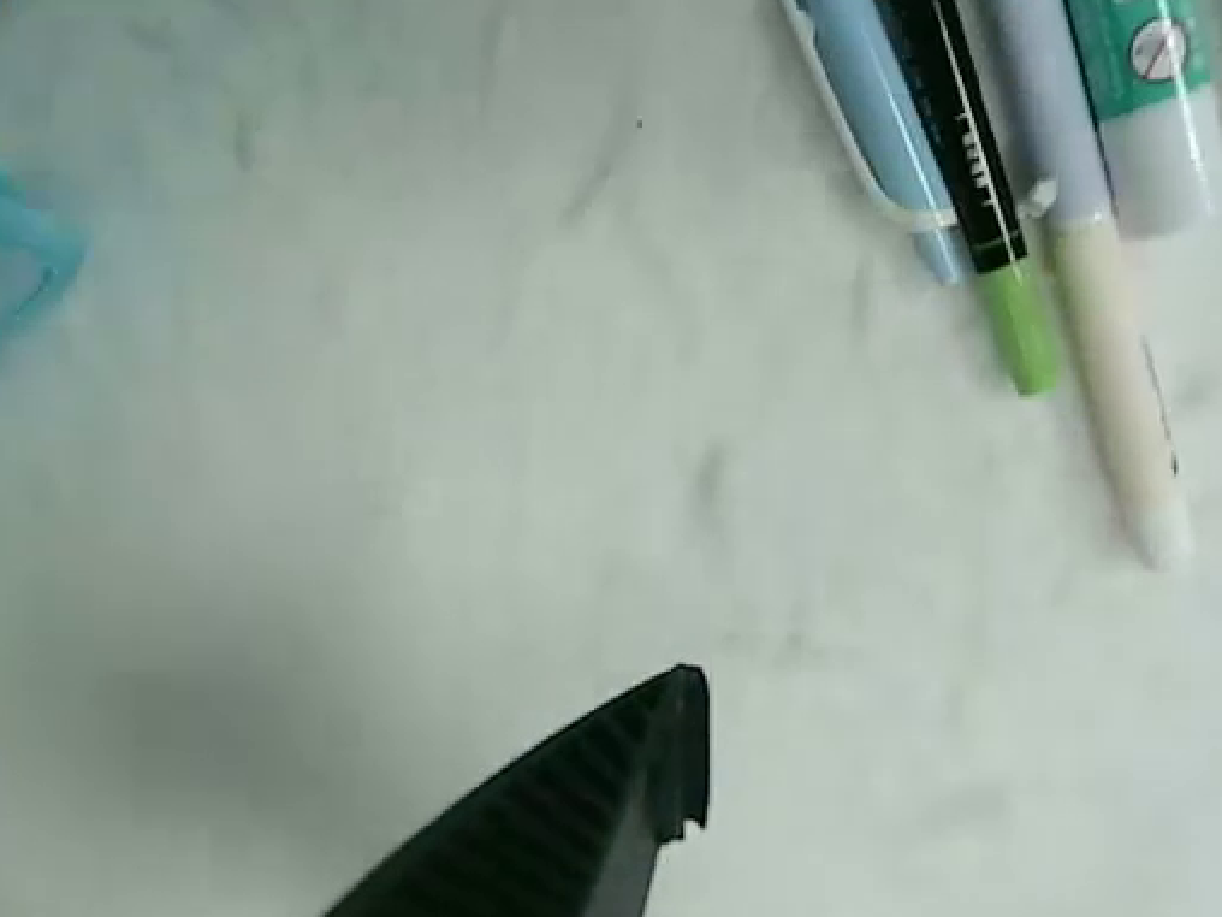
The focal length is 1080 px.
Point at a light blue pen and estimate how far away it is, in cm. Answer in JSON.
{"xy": [835, 20], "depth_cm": 20.1}
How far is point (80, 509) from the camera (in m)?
0.230
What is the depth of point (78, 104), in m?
0.207
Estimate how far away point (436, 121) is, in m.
0.209
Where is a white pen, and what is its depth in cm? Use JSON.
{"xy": [1028, 15], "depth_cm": 20.2}
